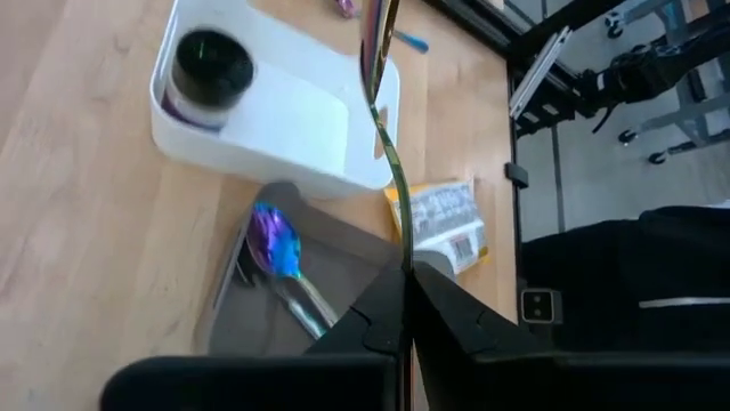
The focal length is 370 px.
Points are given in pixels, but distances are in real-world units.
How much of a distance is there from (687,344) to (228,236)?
89.0 cm

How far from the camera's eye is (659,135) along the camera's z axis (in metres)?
3.468

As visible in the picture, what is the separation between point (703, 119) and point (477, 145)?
3890 mm

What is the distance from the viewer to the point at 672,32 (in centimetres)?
351.2

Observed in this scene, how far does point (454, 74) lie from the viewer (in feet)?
1.810

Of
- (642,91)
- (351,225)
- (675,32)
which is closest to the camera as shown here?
(351,225)

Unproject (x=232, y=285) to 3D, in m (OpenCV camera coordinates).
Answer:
(-0.112, 0.063, 0.304)

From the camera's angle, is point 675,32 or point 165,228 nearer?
point 165,228

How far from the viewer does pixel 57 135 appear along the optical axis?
0.259 meters

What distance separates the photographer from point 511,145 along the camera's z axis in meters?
0.603

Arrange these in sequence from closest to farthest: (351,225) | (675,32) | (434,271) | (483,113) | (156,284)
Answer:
(434,271), (156,284), (351,225), (483,113), (675,32)

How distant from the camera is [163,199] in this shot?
29.0cm

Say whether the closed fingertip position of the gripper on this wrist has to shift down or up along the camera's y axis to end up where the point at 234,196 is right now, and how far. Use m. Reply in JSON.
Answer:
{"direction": "up", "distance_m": 0.030}

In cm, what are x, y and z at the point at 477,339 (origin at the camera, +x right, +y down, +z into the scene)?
(1.8, 2.2, 6.2)

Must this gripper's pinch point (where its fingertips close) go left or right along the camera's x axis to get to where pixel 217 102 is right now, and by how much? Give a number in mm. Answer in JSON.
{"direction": "left", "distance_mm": 103}

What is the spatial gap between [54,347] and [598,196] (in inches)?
124.26

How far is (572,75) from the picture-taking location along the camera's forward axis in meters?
0.741

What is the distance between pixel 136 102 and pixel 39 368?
19.6cm

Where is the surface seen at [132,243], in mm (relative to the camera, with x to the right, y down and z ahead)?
(-174, 25, 271)

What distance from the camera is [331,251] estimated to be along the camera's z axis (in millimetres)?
363

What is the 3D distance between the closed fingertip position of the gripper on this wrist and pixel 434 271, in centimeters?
1.4

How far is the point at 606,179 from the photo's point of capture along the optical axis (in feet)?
9.442

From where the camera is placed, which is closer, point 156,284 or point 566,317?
point 156,284

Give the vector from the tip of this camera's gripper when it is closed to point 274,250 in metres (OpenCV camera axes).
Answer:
(-0.085, 0.014, 0.185)

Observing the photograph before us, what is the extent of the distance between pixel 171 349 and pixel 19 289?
0.328 ft

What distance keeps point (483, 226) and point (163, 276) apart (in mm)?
342
